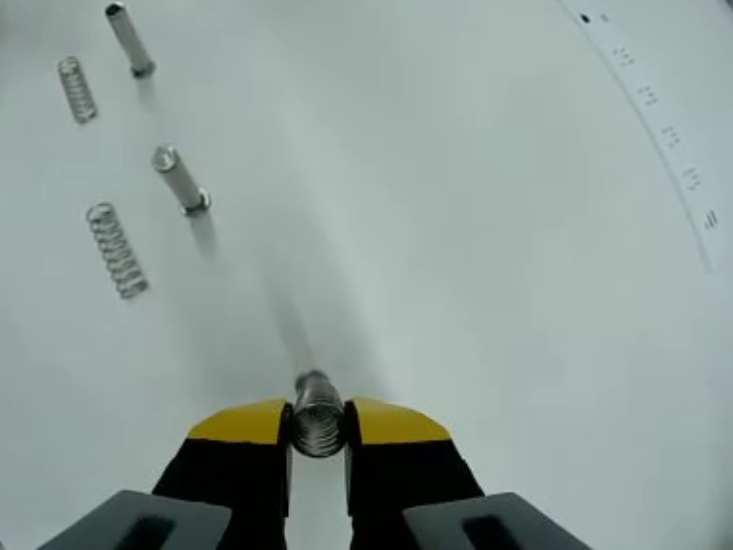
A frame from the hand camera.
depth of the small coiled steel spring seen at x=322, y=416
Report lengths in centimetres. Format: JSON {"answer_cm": 11.8}
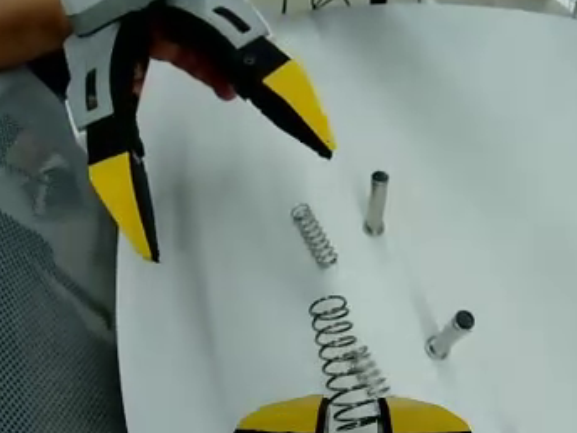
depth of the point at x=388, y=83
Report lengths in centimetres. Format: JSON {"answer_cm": 38.3}
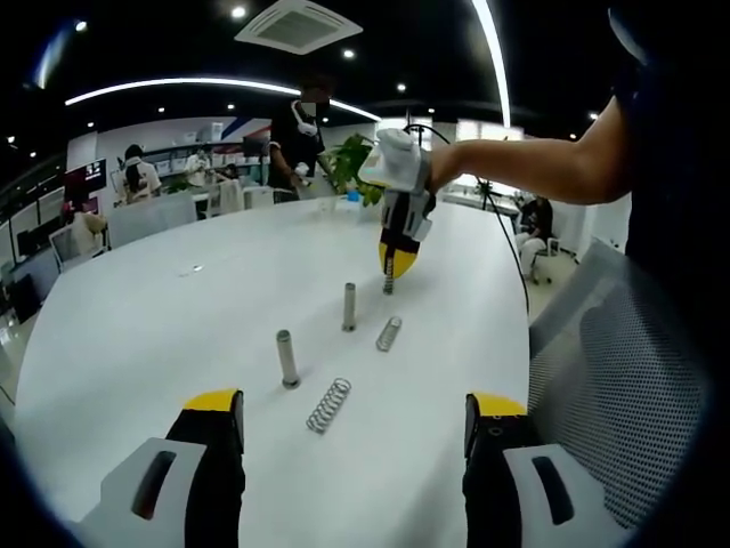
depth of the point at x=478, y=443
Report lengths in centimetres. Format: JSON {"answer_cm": 6.9}
